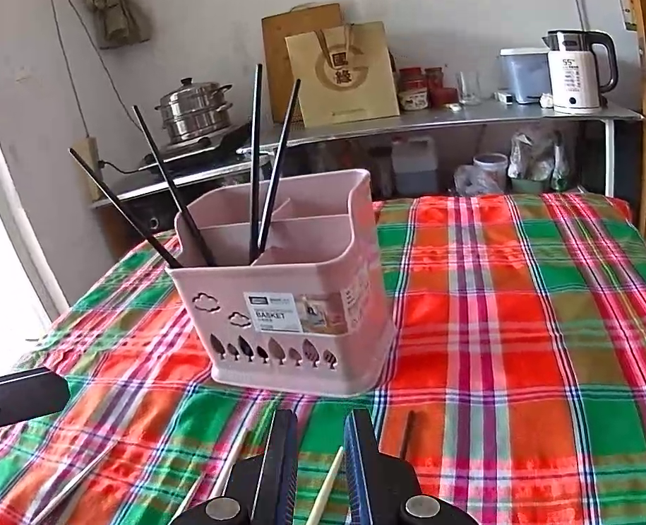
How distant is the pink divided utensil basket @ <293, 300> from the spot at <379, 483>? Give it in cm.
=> 20.3 cm
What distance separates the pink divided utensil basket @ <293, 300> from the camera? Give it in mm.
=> 283 mm
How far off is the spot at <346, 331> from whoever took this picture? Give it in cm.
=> 28.6 cm
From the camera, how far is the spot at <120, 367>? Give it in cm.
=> 39.6 cm
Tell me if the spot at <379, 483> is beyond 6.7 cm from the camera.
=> Yes
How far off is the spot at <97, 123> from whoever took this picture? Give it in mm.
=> 1469 mm
